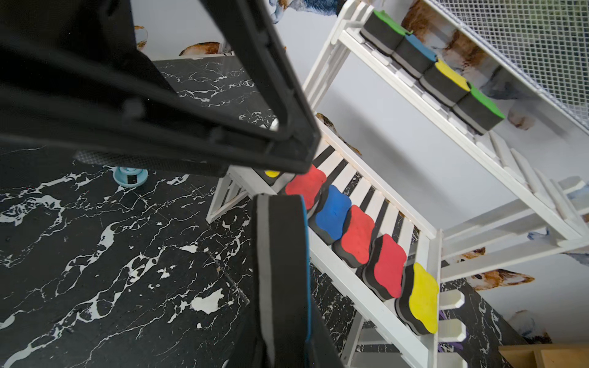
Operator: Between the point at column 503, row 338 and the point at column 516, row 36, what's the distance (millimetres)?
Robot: 597 mm
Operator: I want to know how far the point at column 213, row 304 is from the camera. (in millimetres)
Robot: 273 mm
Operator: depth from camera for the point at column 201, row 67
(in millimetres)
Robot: 542 mm
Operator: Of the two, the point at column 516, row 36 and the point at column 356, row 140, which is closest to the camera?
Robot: The point at column 516, row 36
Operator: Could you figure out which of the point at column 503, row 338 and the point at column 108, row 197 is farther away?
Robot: The point at column 503, row 338
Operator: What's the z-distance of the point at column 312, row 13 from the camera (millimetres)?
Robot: 522 mm
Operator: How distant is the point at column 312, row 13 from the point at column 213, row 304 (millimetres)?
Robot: 630 mm
